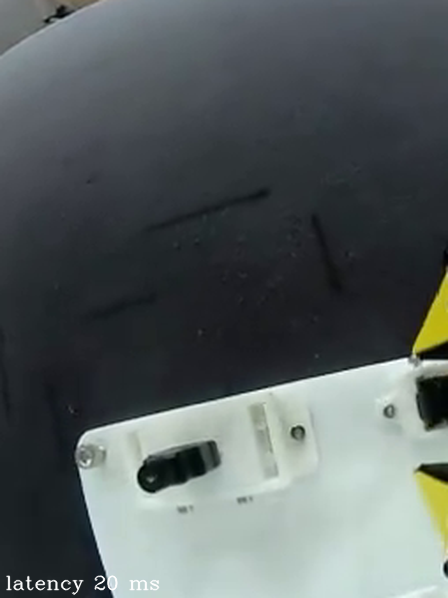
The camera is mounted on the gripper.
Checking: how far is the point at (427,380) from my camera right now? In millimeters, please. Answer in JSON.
{"estimate_mm": 94}
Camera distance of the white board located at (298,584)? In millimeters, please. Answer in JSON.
{"estimate_mm": 101}
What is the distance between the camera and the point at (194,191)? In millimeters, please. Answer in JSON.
{"estimate_mm": 168}
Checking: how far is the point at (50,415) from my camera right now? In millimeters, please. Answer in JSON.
{"estimate_mm": 151}
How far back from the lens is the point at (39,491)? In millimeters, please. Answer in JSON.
{"estimate_mm": 141}
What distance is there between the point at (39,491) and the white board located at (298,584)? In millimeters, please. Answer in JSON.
{"estimate_mm": 122}
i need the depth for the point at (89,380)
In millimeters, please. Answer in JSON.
{"estimate_mm": 151}
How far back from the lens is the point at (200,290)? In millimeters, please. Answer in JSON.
{"estimate_mm": 151}
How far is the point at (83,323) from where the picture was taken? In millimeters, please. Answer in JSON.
{"estimate_mm": 160}
